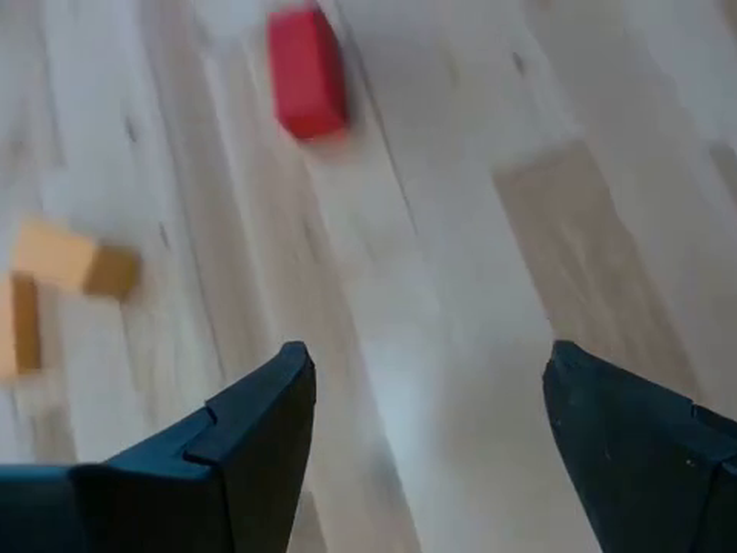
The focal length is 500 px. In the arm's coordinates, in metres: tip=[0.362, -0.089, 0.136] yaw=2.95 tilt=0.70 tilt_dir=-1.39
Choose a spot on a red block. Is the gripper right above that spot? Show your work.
Red block: at (307, 92)
Where the gripper would land: (486, 400)
Gap right in the image ≈ -0.072 m
Gap up in the image ≈ 0.145 m
Image right, in the arm's axes = (cos(yaw), sin(yaw)) = (cos(2.95), sin(2.95)) = (-0.982, 0.190)
Image up, in the arm's axes = (-sin(yaw), cos(yaw)) = (-0.190, -0.982)
Move = gap right × image right + gap up × image up = -0.072 × (-0.982, 0.190) + 0.145 × (-0.190, -0.982) = (0.043, -0.156) m
New position = tip + move = (0.362, -0.089) + (0.043, -0.156) = (0.405, -0.245) m
Distance to move = √(0.043² + (-0.156)²) = 0.162 m
Lined up (within 0.02 m)? 0.162 ≥ 0.02, so no
